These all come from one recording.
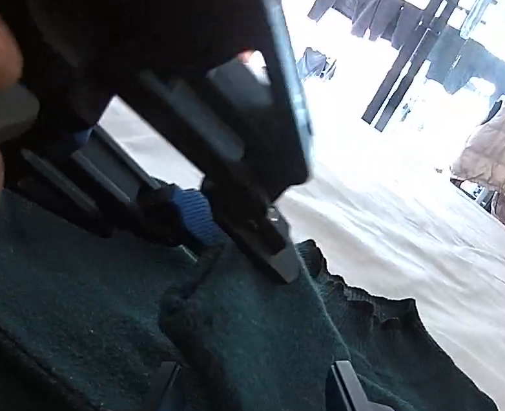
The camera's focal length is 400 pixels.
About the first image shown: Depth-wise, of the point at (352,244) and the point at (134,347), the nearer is the point at (134,347).
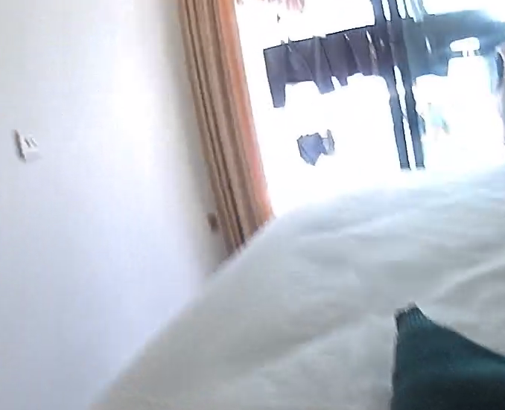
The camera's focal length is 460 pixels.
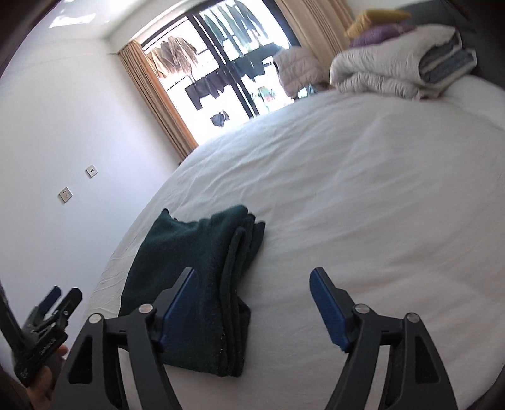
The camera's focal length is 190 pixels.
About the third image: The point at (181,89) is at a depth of 303.2 centimetres.
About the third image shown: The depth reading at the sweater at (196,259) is 25.8 centimetres.
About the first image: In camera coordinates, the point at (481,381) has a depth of 29.6 centimetres.
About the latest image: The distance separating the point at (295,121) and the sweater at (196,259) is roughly 74.4 centimetres.
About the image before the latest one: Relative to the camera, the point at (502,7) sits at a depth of 261.8 centimetres.
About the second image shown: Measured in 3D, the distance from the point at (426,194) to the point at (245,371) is 82.0 centimetres.
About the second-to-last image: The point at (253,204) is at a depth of 257.5 centimetres.
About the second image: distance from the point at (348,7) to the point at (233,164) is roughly 177.4 centimetres
